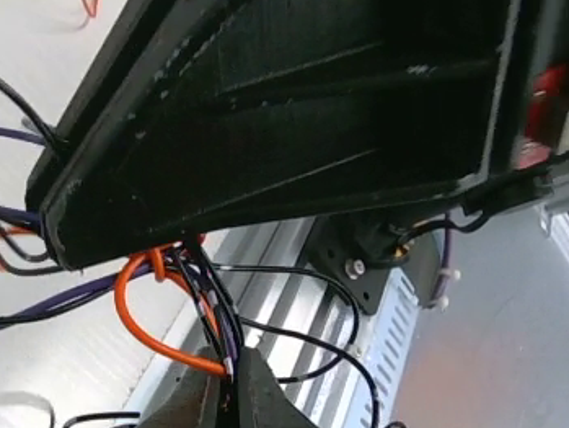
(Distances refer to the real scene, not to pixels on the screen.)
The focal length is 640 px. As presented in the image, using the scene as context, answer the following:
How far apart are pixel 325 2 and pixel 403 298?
39.5 centimetres

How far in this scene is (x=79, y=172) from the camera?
0.10 metres

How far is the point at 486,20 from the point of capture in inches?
4.41

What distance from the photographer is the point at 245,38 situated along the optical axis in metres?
0.10

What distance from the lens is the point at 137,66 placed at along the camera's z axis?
0.10 m

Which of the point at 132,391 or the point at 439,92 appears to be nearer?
the point at 439,92

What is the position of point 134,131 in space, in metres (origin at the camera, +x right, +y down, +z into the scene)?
(-0.024, -0.013, 0.102)

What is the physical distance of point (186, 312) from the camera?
31.9 centimetres

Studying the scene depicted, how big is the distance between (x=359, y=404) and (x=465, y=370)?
0.16m

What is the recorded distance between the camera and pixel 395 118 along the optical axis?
0.12 meters

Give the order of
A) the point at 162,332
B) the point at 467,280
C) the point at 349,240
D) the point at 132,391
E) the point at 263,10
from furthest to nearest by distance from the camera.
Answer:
the point at 467,280, the point at 349,240, the point at 162,332, the point at 132,391, the point at 263,10

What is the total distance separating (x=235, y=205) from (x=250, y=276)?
0.25 metres

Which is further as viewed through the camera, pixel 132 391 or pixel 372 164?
pixel 132 391

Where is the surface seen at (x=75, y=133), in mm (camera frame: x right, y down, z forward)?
(-35, -13, 107)

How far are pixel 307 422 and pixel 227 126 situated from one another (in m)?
0.05

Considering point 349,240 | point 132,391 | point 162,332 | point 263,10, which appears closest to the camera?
point 263,10

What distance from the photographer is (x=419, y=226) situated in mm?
480

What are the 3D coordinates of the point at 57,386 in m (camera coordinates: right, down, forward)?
(-0.094, 0.071, 0.252)

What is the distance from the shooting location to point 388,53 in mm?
114

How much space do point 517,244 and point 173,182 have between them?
2.088 ft

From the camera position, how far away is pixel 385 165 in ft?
0.42
